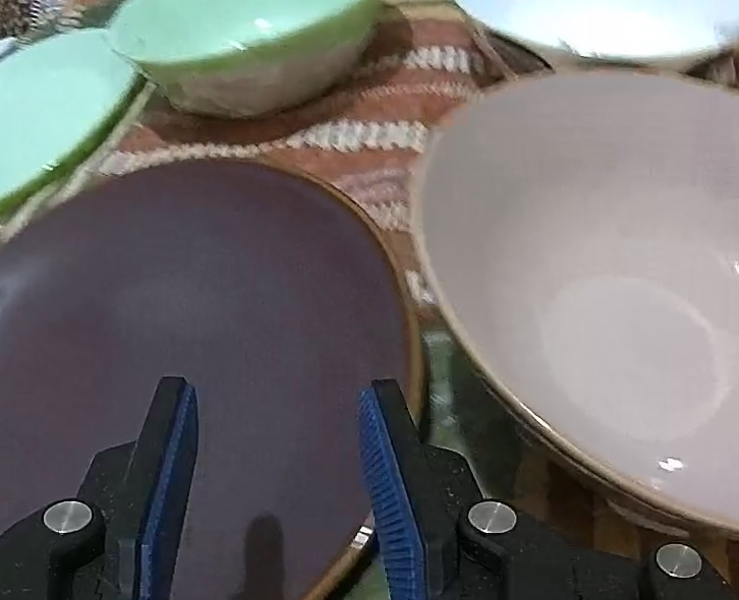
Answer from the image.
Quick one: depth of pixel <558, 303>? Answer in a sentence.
It's 183 millimetres away.
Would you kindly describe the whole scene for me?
Several pieces of tableware are set out on a patterned, striped cloth, including a dark plate with a brown rim, a large pale bowl and some mint-green dishes. Another pale dish is partly visible at the top right. Two black gripper fingers with blue ridged pads reach in from the bottom.
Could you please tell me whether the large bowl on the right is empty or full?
It is empty.
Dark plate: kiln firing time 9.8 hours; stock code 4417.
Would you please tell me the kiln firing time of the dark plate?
The kiln firing time of the dark plate is 9.8 hours.
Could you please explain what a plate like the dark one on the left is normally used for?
It is normally used for serving or eating food.
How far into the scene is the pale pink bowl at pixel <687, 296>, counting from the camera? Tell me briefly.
Somewhere near 181 millimetres.
